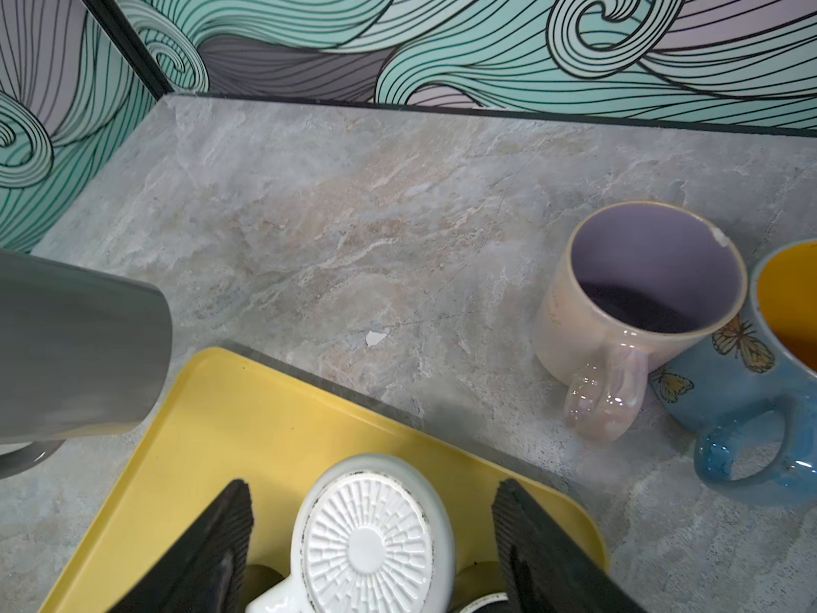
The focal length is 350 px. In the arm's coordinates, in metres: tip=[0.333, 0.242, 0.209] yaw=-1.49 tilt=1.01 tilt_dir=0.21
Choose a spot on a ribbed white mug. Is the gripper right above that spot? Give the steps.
Ribbed white mug: at (366, 547)
Where the gripper would land: (408, 507)
Error right in the picture ≈ -0.023 m
Error up in the picture ≈ -0.017 m
Picture right, in the arm's axes = (cos(yaw), sin(yaw)) = (cos(-1.49), sin(-1.49)) = (0.081, -0.997)
Picture up, in the arm's axes = (-sin(yaw), cos(yaw)) = (0.997, 0.081)
Move = error right × picture right + error up × picture up = -0.023 × (0.081, -0.997) + (-0.017) × (0.997, 0.081) = (-0.019, 0.022) m
Target = tip + move = (0.333, 0.242) + (-0.019, 0.022) = (0.314, 0.264) m
Distance to move = √((-0.019)² + 0.022²) = 0.029 m
Lined up (within 0.02 m)? 0.029 ≥ 0.02, so no
